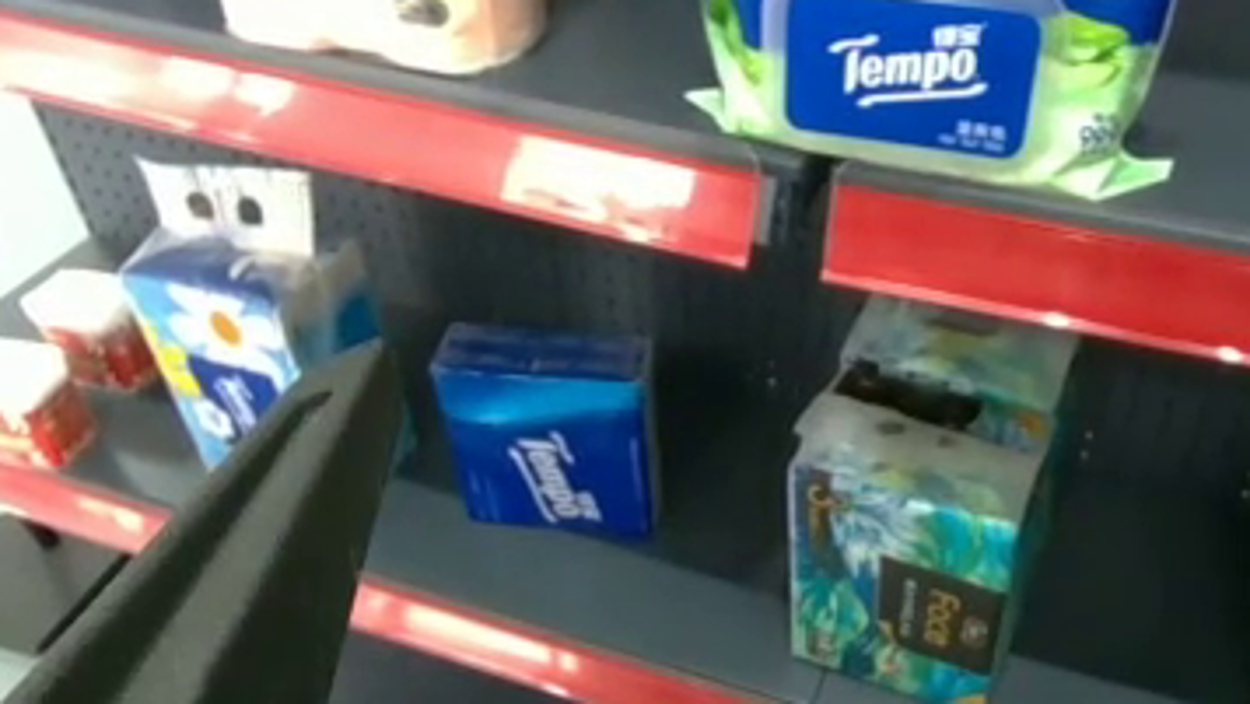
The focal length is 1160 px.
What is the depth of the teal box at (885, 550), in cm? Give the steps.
Actual size ≈ 13.7 cm
Edges: (789, 521), (1020, 591)
Size in the image = √((1020 - 789)² + (591 - 521)²) = 241 px
Depth = focal length × actual size / size in the image = 1160 × 13.7 / 241 = 65.9 cm
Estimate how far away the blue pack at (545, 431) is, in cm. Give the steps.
Actual size ≈ 14.4 cm
Edges: (449, 425), (651, 439)
Size in the image = √((651 - 449)² + (439 - 425)²) = 202 px
Depth = focal length × actual size / size in the image = 1160 × 14.4 / 202 = 82.7 cm
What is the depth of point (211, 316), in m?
0.800
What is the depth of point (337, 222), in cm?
104.6
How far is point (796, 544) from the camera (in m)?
0.692
